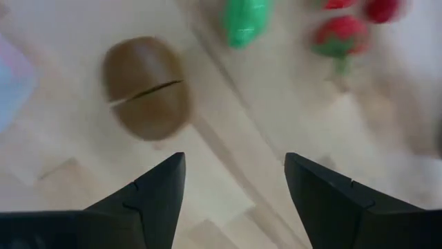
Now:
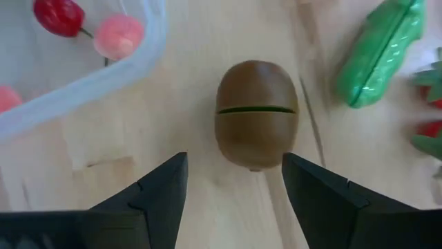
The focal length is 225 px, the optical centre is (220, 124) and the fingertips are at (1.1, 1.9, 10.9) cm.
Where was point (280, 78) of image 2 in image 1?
[160, 52]
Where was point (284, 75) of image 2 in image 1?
[162, 47]
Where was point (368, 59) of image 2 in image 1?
[240, 5]
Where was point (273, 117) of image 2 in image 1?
[162, 95]
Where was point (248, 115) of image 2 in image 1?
[143, 101]
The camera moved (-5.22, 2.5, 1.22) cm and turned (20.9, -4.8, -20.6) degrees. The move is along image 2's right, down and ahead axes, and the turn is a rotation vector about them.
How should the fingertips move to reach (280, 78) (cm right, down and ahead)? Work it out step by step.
Match in image 1: (160, 52)
Lens distortion: small
With the camera's turn undone = (160, 52) rotated by (-20.9, 4.8, 20.6) degrees = (195, 123)
Disparity in x = 195 - 280 = -85 px
Pixels from centre = 195 - 220 = -25 px
Depth = (focal length × move right - pixels from centre × move ahead) / disparity = (225 × (-5.22) - (-25) × 1.22) / (-85) = (-1174.5 - (-30.5)) / (-85) = -1144 / (-85) = 13.5 cm
Right of the camera = (x - centre x) × depth / focal length = (280 - 220) × 13.5 / 225 = 3.6 cm
Down from the camera = (y - centre y) × depth / focal length = (78 - 124) × 13.5 / 225 = -2.8 cm
Offset = (right, down, depth) - fingertips = (3.6, -2.8, 13.5) - (1.1, 1.9, 10.9) = (2.5, -4.7, 2.6) cm
Would the fingertips close on that exact spot? no
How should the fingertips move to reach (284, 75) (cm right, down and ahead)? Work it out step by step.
Match in image 1: (162, 47)
Lens distortion: small
With the camera's turn undone = (162, 47) rotated by (-20.9, 4.8, 20.6) degrees = (199, 120)
Disparity in x = 199 - 284 = -85 px
Pixels from centre = 199 - 220 = -21 px
Depth = (focal length × move right - pixels from centre × move ahead) / disparity = (225 × (-5.22) - (-21) × 1.22) / (-85) = (-1174.5 - (-25.62)) / (-85) = -1148.88 / (-85) = 13.5 cm
Right of the camera = (x - centre x) × depth / focal length = (284 - 220) × 13.5 / 225 = 3.8 cm
Down from the camera = (y - centre y) × depth / focal length = (75 - 124) × 13.5 / 225 = -2.9 cm
Offset = (right, down, depth) - fingertips = (3.8, -2.9, 13.5) - (1.1, 1.9, 10.9) = (2.7, -4.8, 2.6) cm
Would the fingertips close on that exact spot? no
